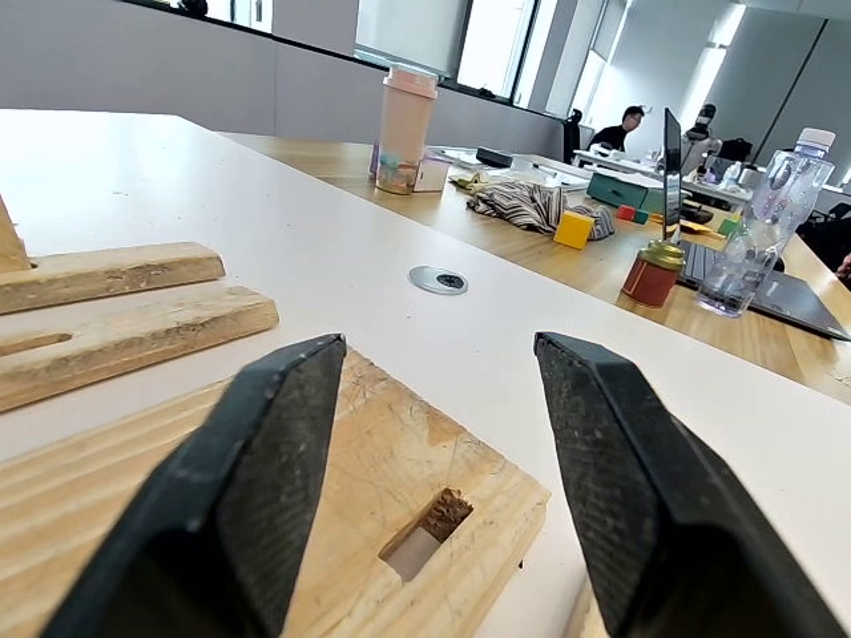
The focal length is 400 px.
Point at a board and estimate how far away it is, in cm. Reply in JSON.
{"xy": [55, 362], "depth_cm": 18.0}
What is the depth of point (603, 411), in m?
0.07
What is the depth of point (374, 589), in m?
0.12
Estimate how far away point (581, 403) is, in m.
0.07
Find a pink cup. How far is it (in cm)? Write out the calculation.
Pixel: (408, 89)
Edge pixels: (381, 128), (425, 132)
Apparent span = √((425 − 381)² + (132 − 128)²) = 44 px
Physical span ≈ 7.2 cm
Depth = focal length × physical span / apparent span = 400 × 7.2 / 44 = 65.5 cm
